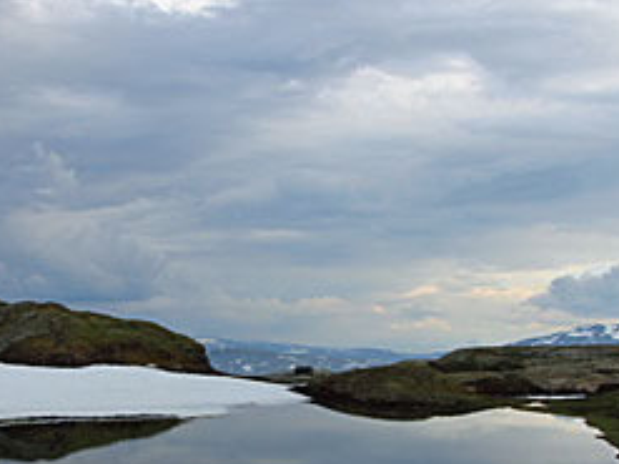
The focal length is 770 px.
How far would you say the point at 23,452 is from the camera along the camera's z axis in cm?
5952

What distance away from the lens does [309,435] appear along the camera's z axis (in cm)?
7164

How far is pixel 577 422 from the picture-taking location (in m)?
77.1

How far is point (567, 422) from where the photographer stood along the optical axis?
77.6 m

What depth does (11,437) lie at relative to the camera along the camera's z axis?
6779 centimetres
